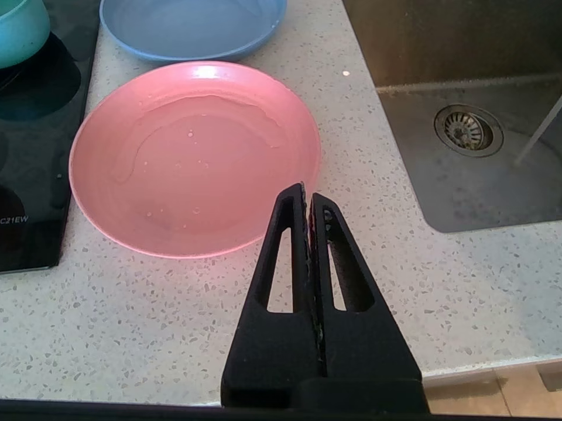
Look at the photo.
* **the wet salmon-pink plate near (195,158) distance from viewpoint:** 330 millimetres
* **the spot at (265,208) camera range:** 295 millimetres
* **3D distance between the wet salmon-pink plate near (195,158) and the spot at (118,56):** 169 millimetres
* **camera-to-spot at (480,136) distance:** 660 millimetres
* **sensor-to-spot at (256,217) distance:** 291 millimetres
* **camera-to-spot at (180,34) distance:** 421 millimetres
